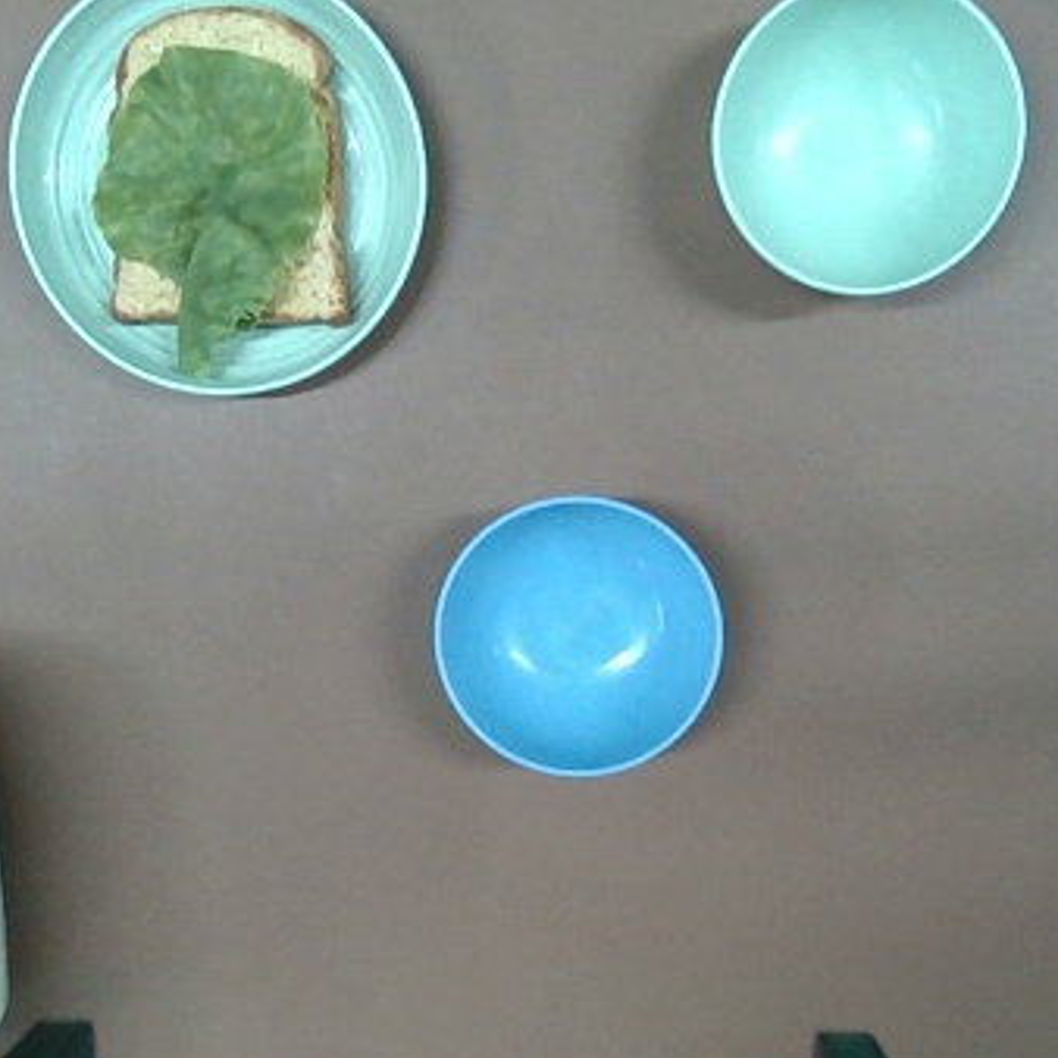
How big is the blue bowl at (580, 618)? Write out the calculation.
Real size ≈ 13.7 cm
Edges: (436, 635), (721, 635)
Apparent size = 721 − 436 = 285 px
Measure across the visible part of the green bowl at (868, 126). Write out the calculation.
Real size ≈ 13.5 cm
Edges: (715, 131), (1025, 131)
Apparent size = 1025 − 715 = 310 px
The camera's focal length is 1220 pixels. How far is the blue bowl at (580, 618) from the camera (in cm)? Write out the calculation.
Depth = focal length × real size ÷ apparent size = 1220 × 13.7 ÷ 285 = 58.6 cm
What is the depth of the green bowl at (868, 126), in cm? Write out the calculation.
Depth = focal length × real size ÷ apparent size = 1220 × 13.5 ÷ 310 = 53.1 cm
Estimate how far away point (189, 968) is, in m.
0.671
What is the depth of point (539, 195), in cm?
58.6
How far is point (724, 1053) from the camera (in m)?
0.667
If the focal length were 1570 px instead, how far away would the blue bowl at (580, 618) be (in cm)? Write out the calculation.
Depth = focal length × real size ÷ apparent size = 1570 × 13.7 ÷ 285 = 75.5 cm
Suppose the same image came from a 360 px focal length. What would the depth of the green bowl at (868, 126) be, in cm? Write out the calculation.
Depth = focal length × real size ÷ apparent size = 360 × 13.5 ÷ 310 = 15.7 cm
